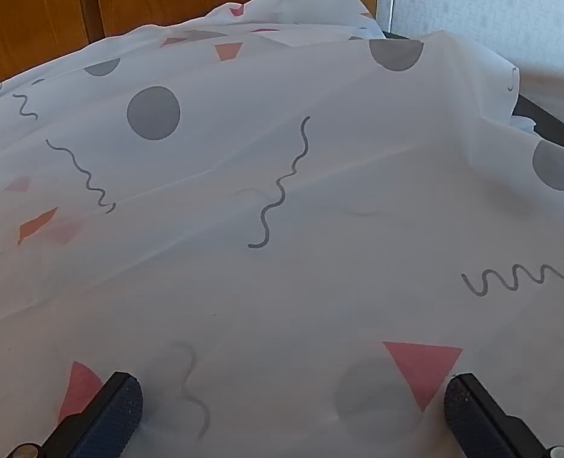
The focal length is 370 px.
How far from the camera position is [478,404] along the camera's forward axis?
0.268ft

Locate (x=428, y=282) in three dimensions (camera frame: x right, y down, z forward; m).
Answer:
(0.058, 0.020, 0.138)

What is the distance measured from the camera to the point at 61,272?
0.145 metres

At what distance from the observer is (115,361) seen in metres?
0.115

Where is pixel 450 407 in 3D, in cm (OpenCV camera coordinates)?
(5.2, 5.4, 9.6)

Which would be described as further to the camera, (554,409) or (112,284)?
(112,284)

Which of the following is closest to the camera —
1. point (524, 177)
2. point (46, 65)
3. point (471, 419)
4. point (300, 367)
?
point (471, 419)

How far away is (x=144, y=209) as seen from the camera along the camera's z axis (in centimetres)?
17.1

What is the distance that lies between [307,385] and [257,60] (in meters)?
0.161

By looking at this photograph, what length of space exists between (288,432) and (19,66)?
44.0cm

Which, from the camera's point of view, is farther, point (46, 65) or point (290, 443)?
point (46, 65)

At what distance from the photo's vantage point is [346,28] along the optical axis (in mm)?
331

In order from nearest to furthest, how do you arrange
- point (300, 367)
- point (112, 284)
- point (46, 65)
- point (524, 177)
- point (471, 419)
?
point (471, 419), point (300, 367), point (112, 284), point (524, 177), point (46, 65)

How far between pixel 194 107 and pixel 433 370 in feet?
0.555

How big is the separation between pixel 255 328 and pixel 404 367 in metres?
0.053

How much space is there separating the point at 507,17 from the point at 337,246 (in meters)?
0.384

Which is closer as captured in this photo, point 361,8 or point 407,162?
point 407,162

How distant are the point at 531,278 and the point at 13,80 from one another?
1.567 ft

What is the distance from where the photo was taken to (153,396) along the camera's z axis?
106 millimetres

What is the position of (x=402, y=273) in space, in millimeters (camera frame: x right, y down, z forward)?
(48, 17, 141)

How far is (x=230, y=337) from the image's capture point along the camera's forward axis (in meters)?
0.122

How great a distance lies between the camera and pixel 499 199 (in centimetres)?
17.3

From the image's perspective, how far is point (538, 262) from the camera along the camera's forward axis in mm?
143
